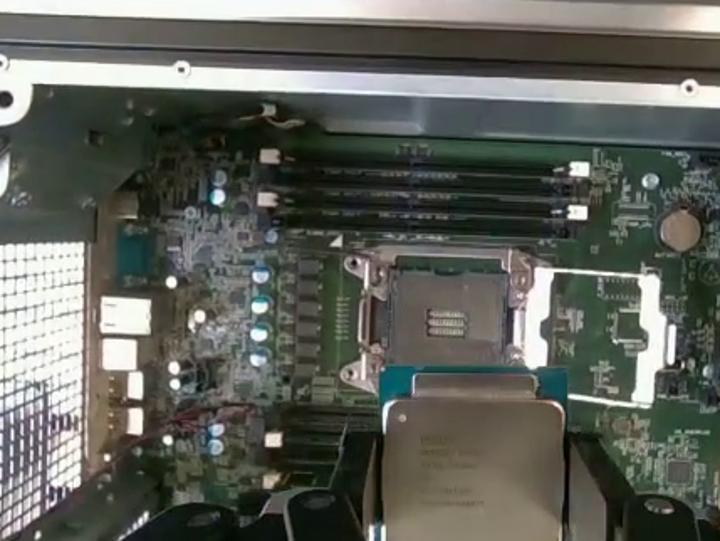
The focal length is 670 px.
<question>What's the camera's distance to the green motherboard at x=219, y=264?</question>
<answer>0.341 m</answer>
<question>What's the camera's distance to the cpu at x=474, y=474?</question>
<answer>0.156 m</answer>
<question>What's the camera's distance to the spot at pixel x=360, y=14?</question>
<answer>0.177 m</answer>
<question>What's the camera's distance to the spot at pixel x=425, y=239?</question>
<answer>0.329 m</answer>
<question>What's the camera's distance to the spot at pixel x=165, y=39?</question>
<answer>0.184 m</answer>
<question>What's the camera's distance to the spot at pixel x=291, y=362?</question>
<answer>0.339 m</answer>
